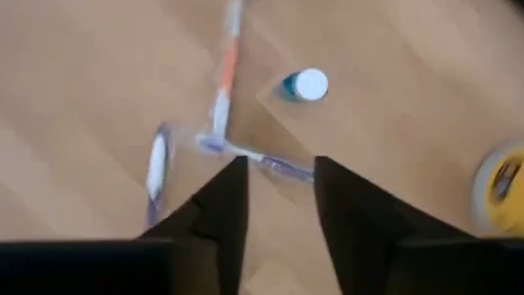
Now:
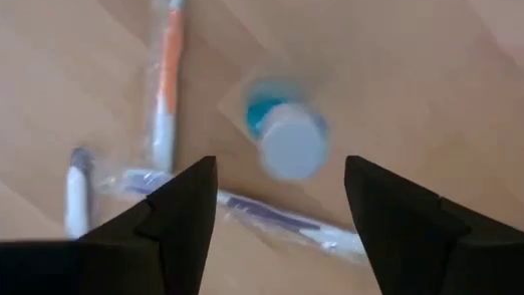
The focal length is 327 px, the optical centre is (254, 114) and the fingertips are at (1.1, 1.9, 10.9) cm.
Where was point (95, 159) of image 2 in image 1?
[174, 130]
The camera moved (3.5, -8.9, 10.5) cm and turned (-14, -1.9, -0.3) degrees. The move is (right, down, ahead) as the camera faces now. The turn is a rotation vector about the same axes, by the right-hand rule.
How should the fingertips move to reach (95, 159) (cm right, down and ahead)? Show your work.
Match in image 1: (174, 130)
Lens distortion: small
Corrected for the turn = (174, 130) rotated by (14, 1.9, 0.3) degrees = (184, 49)
Disparity in y = 49 − 159 = -110 px
Pixels from centre = 49 − 114 = -65 px
Depth = (focal length × move down − pixels from centre × move ahead) ÷ disparity = (327 × (-8.9) − (-65) × 10.5) ÷ (-110) = (-2910.3 − (-682.5)) ÷ (-110) = -2227.8 ÷ (-110) = 20.3 cm
Right of the camera = (x − centre x) × depth ÷ focal length = (95 − 254) × 20.3 ÷ 327 = -9.9 cm
Down from the camera = (y − centre y) × depth ÷ focal length = (159 − 114) × 20.3 ÷ 327 = 2.8 cm
From the fingertips = (right, down, depth) − fingertips = (-9.9, 2.8, 20.3) − (1.1, 1.9, 10.9) = (-11.0, 0.9, 9.4) cm
If I closed now, would that point be between the fingertips? no
